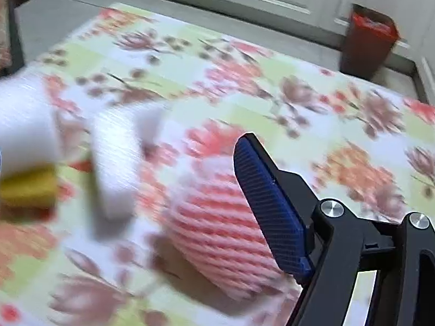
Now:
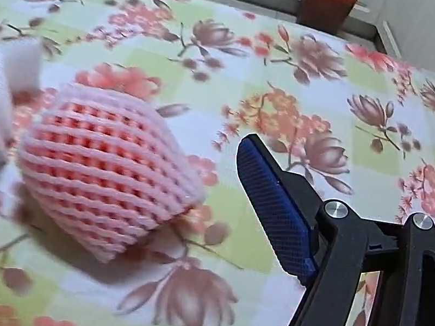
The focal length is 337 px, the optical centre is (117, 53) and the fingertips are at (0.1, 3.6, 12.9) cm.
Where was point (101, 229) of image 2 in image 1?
[243, 274]
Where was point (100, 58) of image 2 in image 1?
[206, 115]
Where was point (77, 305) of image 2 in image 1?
out of view
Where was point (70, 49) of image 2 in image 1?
[176, 104]
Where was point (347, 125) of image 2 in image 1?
[406, 175]
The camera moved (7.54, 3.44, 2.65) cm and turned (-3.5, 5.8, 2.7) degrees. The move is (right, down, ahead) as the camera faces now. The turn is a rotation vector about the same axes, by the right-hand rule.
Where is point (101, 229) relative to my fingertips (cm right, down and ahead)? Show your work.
Same point in image 1: (243, 274)
Lens distortion: too large to triangulate
Depth ≈ 15.5 cm
Right of the camera ≈ -0.8 cm
Down from the camera ≈ 9.0 cm
Offset = (right, down, depth) - fingertips = (-0.8, 9.0, 15.5) - (0.1, 3.6, 12.9) = (-0.9, 5.4, 2.6) cm
Would closing now pinch that exact spot? no
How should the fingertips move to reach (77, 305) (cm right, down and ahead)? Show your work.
Same point in image 1: out of view, so can't triangulate
Depth ≈ 15.0 cm
Right of the camera ≈ -2.3 cm
Down from the camera ≈ 14.3 cm
Offset = (right, down, depth) - fingertips = (-2.3, 14.3, 15.0) - (0.1, 3.6, 12.9) = (-2.4, 10.7, 2.1) cm
Would closing now pinch that exact spot? no
